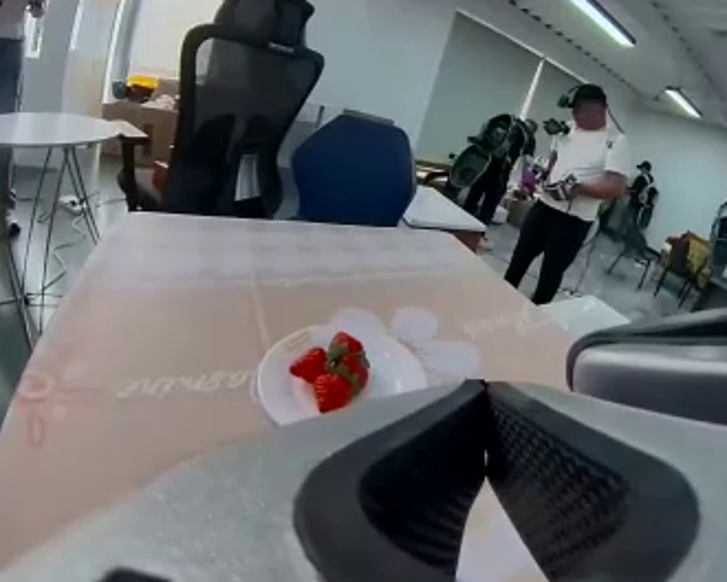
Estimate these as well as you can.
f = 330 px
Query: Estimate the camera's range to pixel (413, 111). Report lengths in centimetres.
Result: 372.3 cm.
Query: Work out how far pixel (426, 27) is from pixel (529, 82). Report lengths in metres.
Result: 1.908 m.
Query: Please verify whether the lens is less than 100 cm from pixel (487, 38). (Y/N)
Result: N.
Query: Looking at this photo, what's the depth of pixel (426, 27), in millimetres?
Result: 3143 mm.
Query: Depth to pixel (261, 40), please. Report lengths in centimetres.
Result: 83.8 cm.
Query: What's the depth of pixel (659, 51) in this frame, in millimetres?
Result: 2141 mm.
